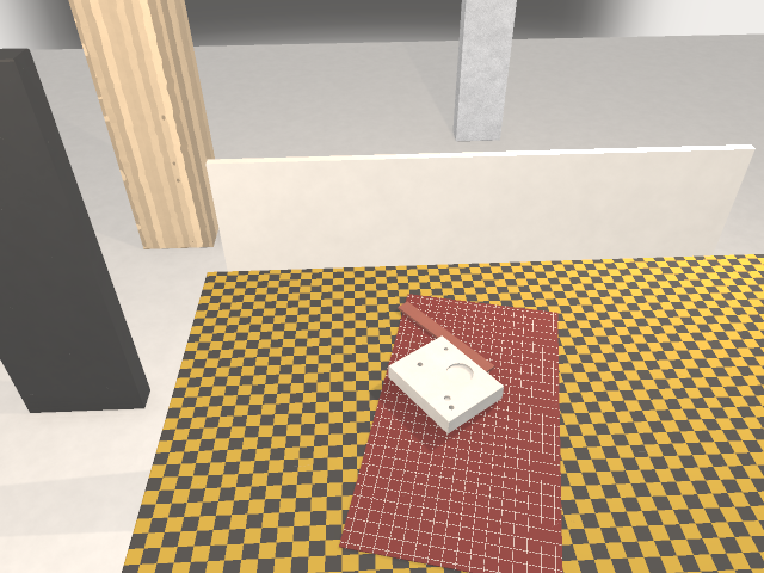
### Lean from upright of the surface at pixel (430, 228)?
~0°.

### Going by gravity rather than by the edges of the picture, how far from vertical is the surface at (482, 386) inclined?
~90°.

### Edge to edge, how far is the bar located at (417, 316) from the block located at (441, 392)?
~0.009 meters.

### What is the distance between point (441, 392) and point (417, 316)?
~0.198 meters.

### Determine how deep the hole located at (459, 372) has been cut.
~0.004 meters.

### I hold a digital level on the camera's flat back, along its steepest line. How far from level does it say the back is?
~51°.

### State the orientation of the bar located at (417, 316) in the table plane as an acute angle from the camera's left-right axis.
~50°.

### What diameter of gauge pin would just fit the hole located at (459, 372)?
~0.042 meters.

